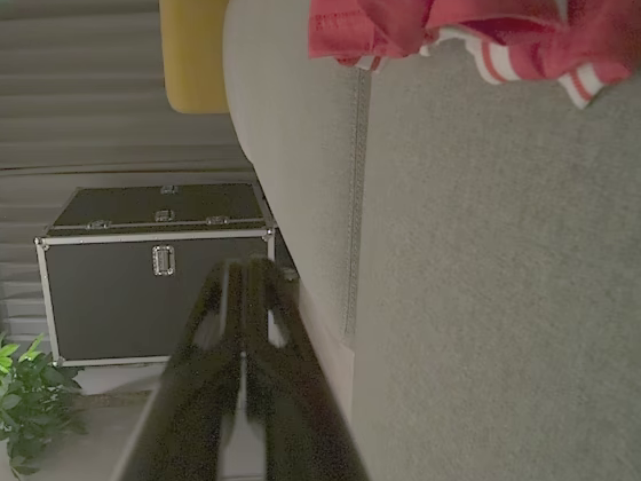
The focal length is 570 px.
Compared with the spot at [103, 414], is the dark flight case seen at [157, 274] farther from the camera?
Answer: no
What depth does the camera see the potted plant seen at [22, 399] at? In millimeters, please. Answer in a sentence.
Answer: The camera is separated from the potted plant seen at [22, 399] by 3065 mm.
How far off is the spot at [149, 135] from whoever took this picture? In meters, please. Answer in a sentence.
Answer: From the lens, the spot at [149, 135] is about 3.55 m away.
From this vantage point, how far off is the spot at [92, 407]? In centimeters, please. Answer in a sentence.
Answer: The distance between the lens and the spot at [92, 407] is 341 cm.
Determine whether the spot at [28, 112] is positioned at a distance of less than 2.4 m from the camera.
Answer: no
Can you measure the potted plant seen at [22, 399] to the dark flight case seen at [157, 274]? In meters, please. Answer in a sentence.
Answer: The segment joining the potted plant seen at [22, 399] and the dark flight case seen at [157, 274] has a length of 1.23 m.
